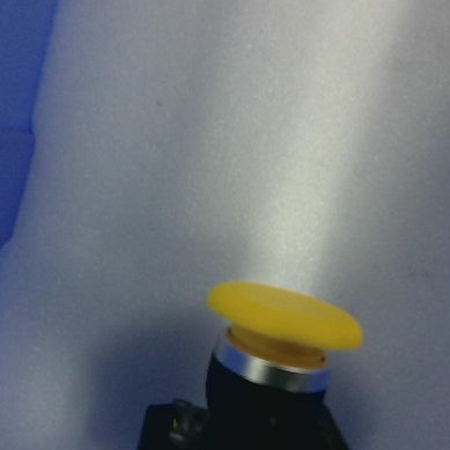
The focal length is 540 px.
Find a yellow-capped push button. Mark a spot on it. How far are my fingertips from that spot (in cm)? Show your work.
Where the fingertips would meet: pixel (236, 437), depth: about 16.0 cm
Yellow-capped push button: pixel (285, 327), depth: about 14.6 cm
Forward = object depth - fingertip depth = 14.6 - 16.0 = -1.4 cm
Right of the fingertips: about 1.2 cm
Down from the fingertips: about -3.5 cm
Total distance = sqrt(forward^2 + right^2 + down^2) = sqrt((-1.4)^2 + 1.2^2 + (-3.5)^2) = 4.0 cm
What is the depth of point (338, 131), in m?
0.161
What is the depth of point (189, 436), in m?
0.140
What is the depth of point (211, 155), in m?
0.161
